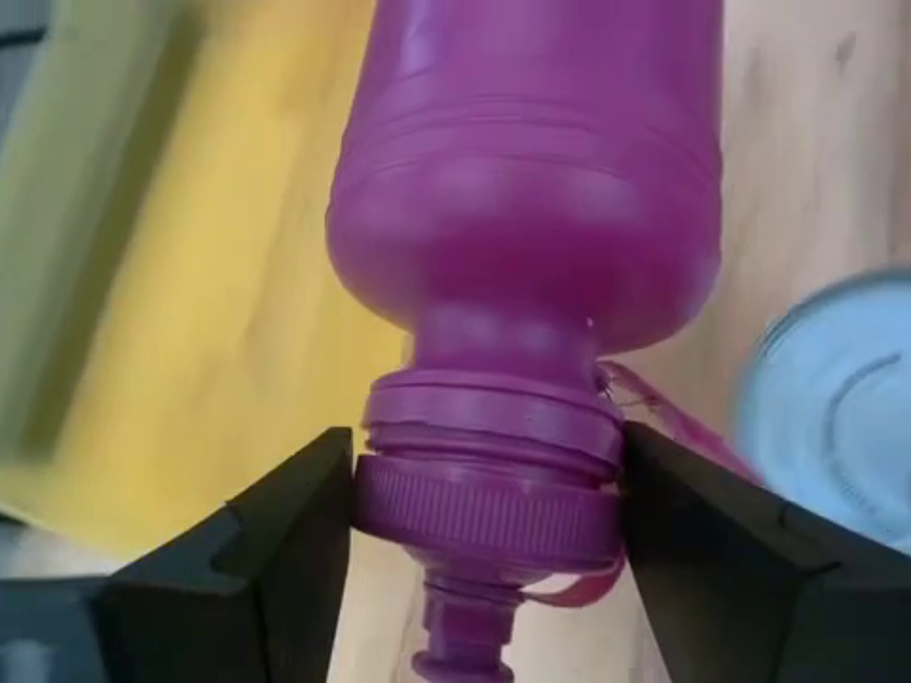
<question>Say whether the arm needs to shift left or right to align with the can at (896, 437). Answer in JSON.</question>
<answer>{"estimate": "right"}</answer>
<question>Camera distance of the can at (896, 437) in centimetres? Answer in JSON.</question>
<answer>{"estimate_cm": 14.4}</answer>
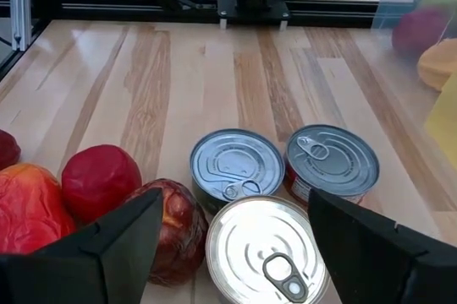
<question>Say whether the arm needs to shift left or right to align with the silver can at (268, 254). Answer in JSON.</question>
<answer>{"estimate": "right"}</answer>
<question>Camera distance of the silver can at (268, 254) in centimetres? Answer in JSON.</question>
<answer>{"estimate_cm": 19.0}</answer>
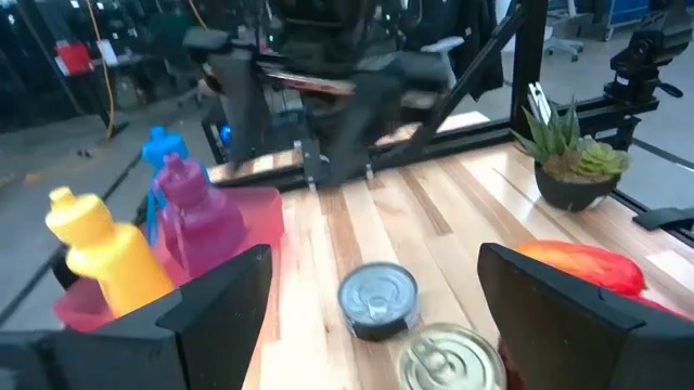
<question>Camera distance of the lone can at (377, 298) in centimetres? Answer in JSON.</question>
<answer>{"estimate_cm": 36.7}</answer>
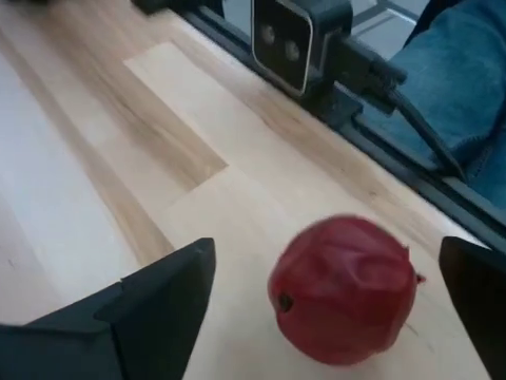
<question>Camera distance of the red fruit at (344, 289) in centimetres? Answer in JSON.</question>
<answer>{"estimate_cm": 9.5}</answer>
